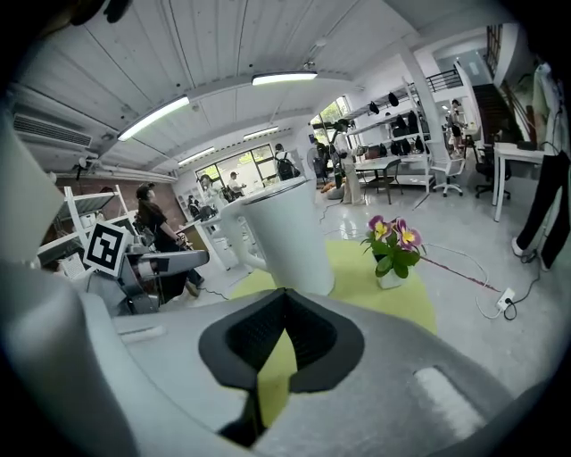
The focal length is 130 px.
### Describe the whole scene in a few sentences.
A fisheye view from a gripper shows a white container with a handle and a small pot of purple and yellow flowers on a yellow-green surface. Behind them is a bright room with a pale floor, a white ceiling with long lights, desks, chairs and shelves. Several people are around the room, and a black-and-white square marker is visible on the left.

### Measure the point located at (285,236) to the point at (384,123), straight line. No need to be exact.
About 136 inches

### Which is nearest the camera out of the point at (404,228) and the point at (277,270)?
The point at (404,228)

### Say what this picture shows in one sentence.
A gripper with dark jaws faces a white container with a handle and a small potted plant on a yellow-green surface, with a busy workshop-like room behind them.

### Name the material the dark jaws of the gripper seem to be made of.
Black rubber or plastic

